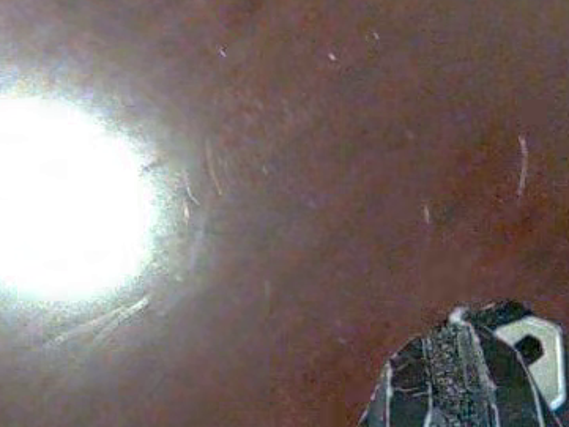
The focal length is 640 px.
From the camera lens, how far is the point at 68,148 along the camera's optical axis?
0.140 m

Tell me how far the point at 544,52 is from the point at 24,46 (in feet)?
0.363

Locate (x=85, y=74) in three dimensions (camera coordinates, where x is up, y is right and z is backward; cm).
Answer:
(2.9, -4.1, -14.6)

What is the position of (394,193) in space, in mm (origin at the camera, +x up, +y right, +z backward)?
(4, 22, -129)

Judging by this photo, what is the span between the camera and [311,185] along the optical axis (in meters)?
0.131

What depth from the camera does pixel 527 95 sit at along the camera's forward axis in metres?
0.132

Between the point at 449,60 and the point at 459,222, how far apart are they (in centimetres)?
3.6

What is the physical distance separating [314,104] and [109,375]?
0.219ft

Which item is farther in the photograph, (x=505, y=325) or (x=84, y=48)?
(x=84, y=48)

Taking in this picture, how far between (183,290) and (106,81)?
0.049 metres

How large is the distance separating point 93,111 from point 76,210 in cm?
2.2

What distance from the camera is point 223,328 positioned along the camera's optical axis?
123 millimetres

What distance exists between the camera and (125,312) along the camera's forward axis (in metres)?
0.126

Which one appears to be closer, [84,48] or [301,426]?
[301,426]

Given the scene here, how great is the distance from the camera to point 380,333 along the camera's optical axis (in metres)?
0.119

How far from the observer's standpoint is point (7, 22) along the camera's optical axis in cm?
15.1

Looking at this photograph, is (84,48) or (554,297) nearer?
(554,297)

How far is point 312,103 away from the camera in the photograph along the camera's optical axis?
0.138m

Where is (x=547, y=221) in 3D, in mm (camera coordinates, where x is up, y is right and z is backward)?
(-1, 52, -123)

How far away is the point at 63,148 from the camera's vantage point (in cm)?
14.0

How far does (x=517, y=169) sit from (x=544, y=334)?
0.035 meters
